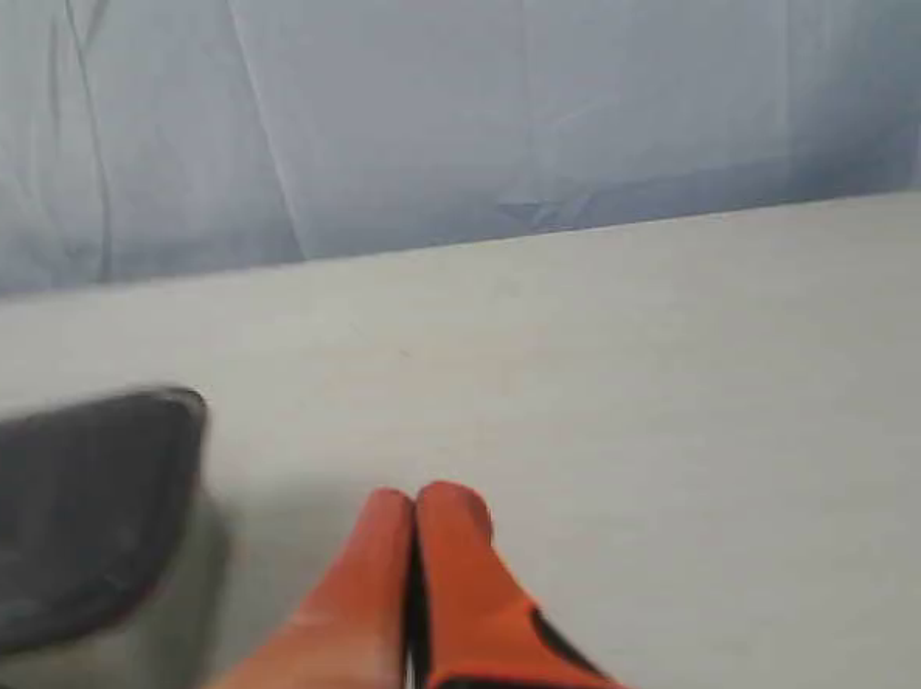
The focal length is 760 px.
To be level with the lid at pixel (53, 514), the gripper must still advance 18.5 centimetres.
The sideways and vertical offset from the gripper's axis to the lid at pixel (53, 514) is 15.5 centimetres to the left and 11.4 centimetres down.
